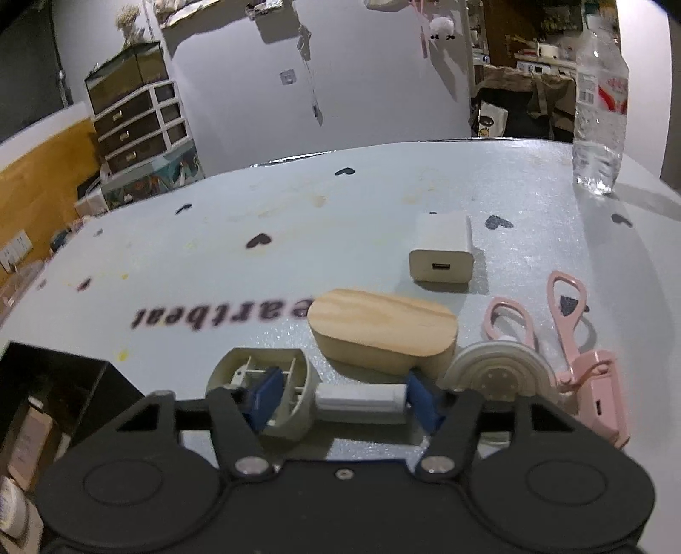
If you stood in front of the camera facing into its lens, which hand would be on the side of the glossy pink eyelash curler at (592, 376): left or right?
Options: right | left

left

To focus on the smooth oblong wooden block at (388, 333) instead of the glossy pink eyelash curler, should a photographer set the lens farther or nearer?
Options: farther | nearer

farther

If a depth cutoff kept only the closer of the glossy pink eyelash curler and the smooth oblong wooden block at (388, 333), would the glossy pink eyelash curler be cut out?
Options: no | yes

no

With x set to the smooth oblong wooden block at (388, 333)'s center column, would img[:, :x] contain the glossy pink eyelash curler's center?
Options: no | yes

no

